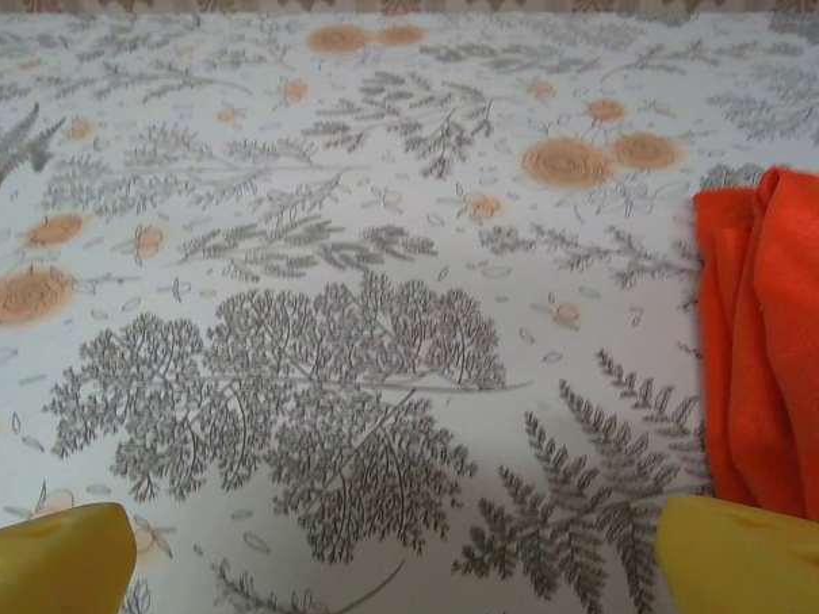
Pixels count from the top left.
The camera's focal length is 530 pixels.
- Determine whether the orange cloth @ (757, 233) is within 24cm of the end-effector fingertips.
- yes
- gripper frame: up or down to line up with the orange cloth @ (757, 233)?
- up
